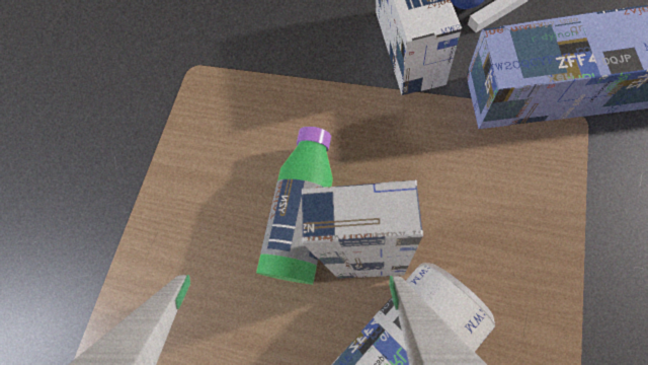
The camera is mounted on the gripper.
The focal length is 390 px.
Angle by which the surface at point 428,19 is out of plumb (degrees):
90°
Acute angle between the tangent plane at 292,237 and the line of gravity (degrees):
78°
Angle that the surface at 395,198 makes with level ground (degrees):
0°
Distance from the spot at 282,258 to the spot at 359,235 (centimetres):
13.6 cm
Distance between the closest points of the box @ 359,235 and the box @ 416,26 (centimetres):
14.8 cm
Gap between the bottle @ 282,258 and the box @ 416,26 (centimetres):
8.6 cm
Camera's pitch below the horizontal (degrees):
69°
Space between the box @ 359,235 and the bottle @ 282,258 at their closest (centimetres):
1.1 cm
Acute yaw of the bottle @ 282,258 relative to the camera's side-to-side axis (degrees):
79°
